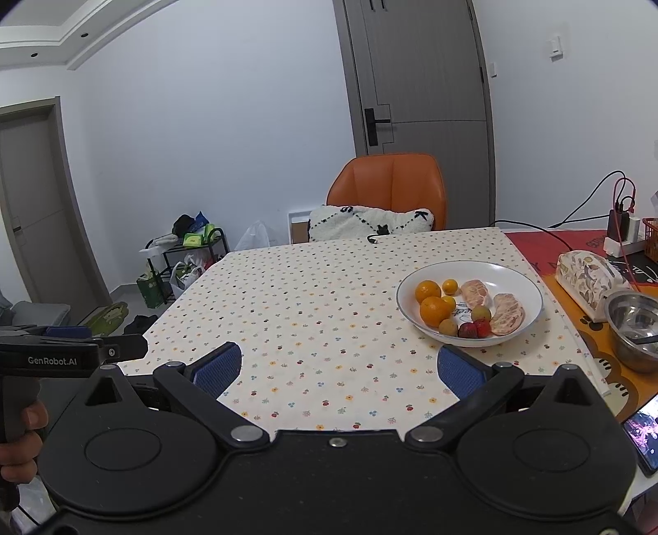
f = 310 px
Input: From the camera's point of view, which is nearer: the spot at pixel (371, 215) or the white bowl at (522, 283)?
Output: the white bowl at (522, 283)
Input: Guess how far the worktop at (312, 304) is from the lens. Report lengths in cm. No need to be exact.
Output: 51 centimeters
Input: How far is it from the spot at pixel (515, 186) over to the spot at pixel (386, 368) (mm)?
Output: 1563 millimeters
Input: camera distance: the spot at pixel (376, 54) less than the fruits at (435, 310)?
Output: nope
